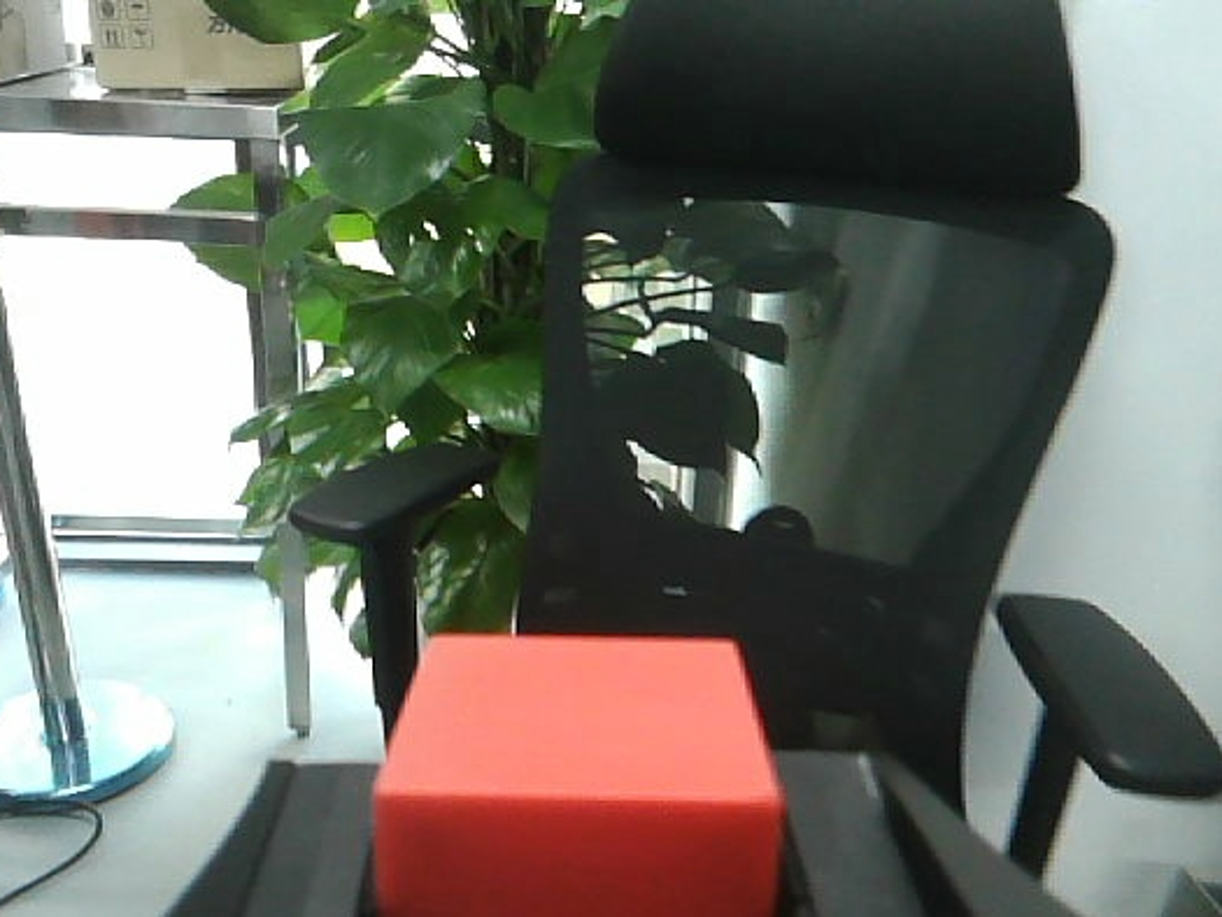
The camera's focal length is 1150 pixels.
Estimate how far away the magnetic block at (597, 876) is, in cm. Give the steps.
Actual size ≈ 3.0 cm
Edges: (375, 876), (780, 876)
Size in pixels = 780 − 375 = 405 px
Distance = focal length × actual size ÷ size in pixels = 1150 × 3.0 ÷ 405 = 8.5 cm
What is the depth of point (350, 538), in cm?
87.0
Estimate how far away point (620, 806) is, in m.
0.083
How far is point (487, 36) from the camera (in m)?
1.421
